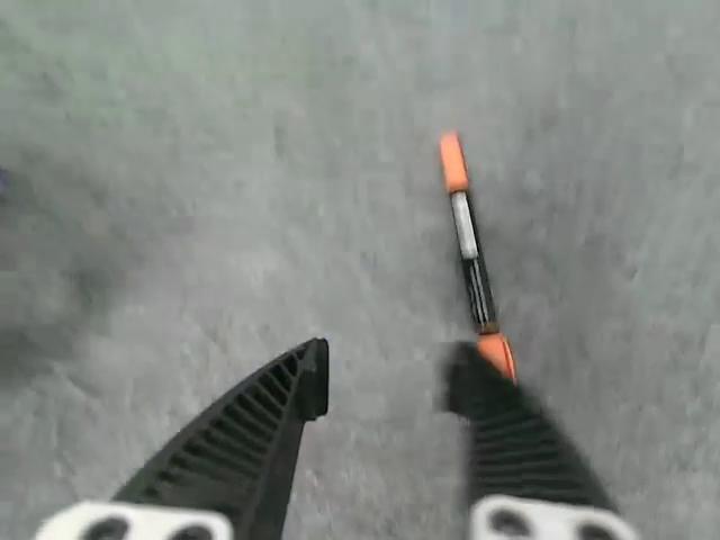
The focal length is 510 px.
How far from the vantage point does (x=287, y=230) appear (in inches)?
9.48

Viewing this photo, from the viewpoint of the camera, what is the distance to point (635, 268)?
25.8 cm

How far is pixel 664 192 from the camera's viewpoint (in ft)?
0.871

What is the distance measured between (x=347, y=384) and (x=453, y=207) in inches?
3.91

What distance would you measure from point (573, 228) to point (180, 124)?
19.9cm

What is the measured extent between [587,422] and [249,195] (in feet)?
0.641

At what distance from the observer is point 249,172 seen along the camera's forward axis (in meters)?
0.242

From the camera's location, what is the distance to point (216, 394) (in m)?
0.228

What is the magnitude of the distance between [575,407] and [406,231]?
118 millimetres

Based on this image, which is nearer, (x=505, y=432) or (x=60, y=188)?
(x=505, y=432)

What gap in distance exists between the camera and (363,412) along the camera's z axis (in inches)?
9.24

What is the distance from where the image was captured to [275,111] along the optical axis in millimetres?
248

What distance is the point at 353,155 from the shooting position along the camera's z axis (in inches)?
9.82

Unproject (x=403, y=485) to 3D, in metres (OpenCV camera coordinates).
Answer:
(0.015, 0.098, 0.233)

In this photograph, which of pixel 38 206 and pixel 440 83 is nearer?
pixel 38 206

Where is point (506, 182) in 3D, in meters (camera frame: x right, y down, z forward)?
(0.069, -0.044, 0.256)

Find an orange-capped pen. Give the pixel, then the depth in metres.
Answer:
(467,241), 0.243 metres

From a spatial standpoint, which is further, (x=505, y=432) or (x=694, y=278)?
(x=694, y=278)
